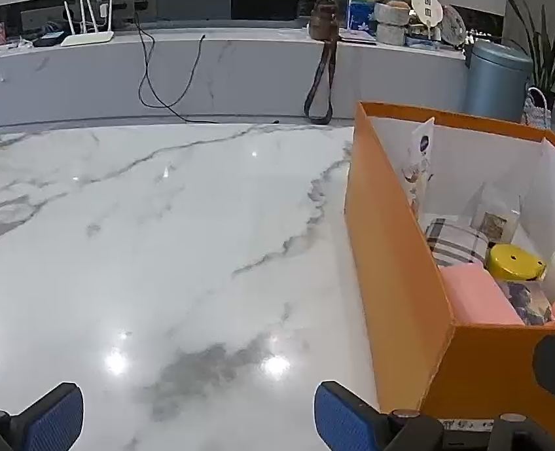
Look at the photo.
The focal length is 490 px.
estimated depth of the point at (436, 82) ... 72.0 in
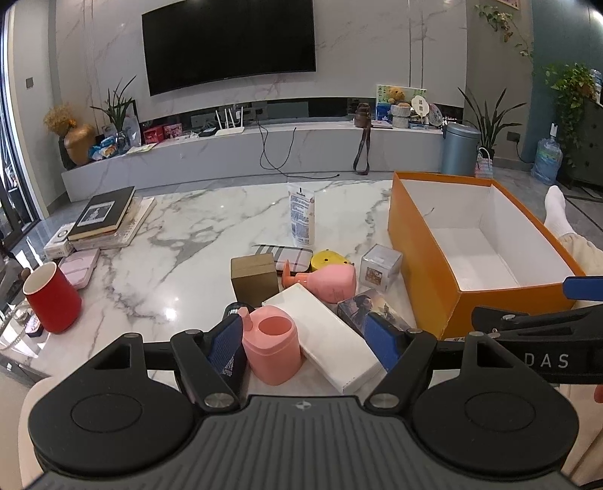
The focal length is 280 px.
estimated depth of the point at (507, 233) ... 15.7 in
